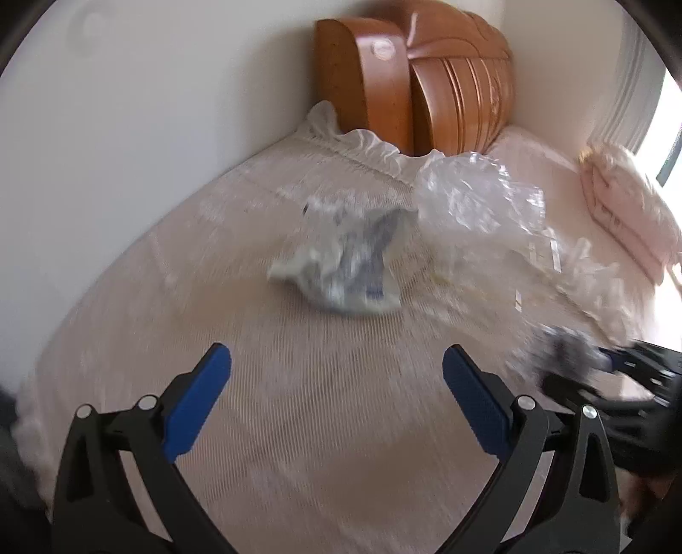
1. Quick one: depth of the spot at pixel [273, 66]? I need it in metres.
~0.272m.
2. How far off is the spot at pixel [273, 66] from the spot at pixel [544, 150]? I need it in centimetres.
~149.7cm.
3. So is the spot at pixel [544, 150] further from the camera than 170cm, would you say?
No.
